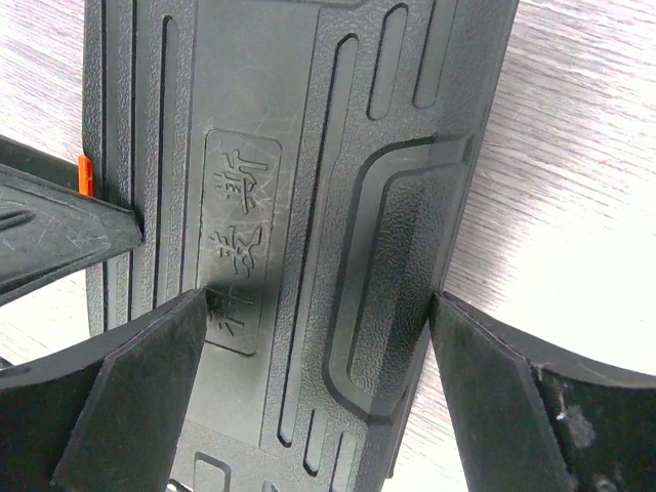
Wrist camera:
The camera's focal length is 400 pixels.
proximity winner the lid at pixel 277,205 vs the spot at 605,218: the lid at pixel 277,205
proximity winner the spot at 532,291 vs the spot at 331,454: the spot at 331,454
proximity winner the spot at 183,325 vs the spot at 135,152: the spot at 183,325
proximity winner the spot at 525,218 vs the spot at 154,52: the spot at 154,52
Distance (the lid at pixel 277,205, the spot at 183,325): 47 mm
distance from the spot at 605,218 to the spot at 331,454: 138 mm
